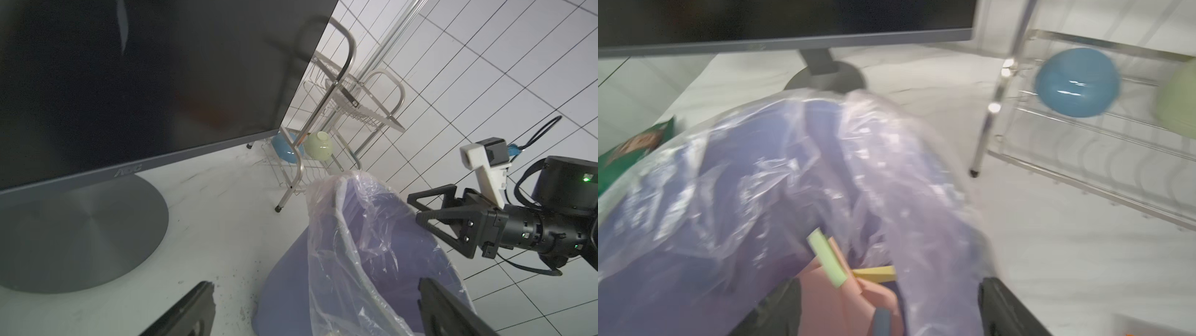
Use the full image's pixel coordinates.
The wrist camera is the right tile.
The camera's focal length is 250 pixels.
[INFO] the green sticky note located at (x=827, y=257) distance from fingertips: 24 cm
